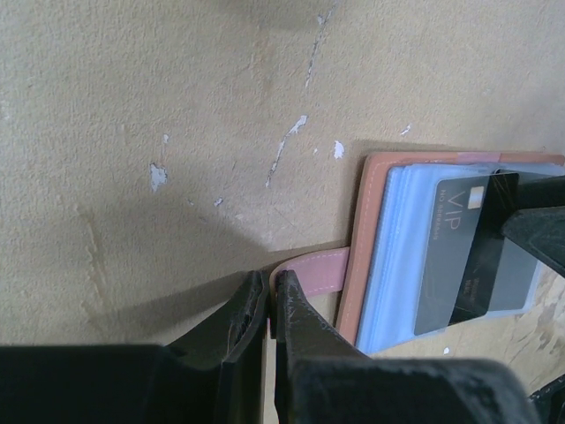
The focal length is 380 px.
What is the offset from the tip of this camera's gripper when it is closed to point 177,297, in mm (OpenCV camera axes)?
(-35, 5, -10)

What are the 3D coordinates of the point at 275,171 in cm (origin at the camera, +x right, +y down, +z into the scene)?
(-0.2, -1.5, 14.3)

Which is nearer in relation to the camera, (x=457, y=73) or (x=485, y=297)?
(x=457, y=73)

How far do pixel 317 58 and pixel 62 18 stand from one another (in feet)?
0.261

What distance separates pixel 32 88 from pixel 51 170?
0.87 inches

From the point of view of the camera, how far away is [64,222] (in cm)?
11.4

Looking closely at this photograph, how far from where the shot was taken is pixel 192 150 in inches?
4.96

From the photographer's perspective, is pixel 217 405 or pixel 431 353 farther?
pixel 431 353

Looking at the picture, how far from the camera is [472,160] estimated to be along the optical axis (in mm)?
190

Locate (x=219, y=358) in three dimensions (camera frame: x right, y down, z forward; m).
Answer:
(-0.011, 0.026, 0.068)

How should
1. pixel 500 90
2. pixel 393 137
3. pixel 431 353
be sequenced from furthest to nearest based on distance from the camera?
pixel 431 353 > pixel 500 90 > pixel 393 137

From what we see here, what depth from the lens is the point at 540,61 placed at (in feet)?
0.652

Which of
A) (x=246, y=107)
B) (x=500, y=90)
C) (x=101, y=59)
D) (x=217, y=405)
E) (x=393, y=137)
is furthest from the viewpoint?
(x=500, y=90)

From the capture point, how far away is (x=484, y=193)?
0.184m

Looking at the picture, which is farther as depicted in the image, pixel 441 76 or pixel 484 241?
pixel 484 241

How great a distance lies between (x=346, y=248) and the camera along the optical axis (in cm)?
16.7

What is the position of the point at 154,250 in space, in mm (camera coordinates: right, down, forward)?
(-43, 13, 130)

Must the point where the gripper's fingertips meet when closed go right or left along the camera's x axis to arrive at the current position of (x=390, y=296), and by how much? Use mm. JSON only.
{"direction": "right", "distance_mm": 55}

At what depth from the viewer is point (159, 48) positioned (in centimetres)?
11.3

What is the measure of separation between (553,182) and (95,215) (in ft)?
0.670

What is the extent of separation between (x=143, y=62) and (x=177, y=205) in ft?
0.148

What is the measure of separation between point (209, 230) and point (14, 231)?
0.057 m

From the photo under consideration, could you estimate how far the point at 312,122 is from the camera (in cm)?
14.4

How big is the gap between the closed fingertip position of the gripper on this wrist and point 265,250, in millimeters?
12

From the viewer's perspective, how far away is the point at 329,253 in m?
0.163

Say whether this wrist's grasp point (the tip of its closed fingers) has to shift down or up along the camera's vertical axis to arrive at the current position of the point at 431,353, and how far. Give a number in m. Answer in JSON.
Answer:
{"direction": "down", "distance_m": 0.062}

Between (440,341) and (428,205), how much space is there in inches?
4.25
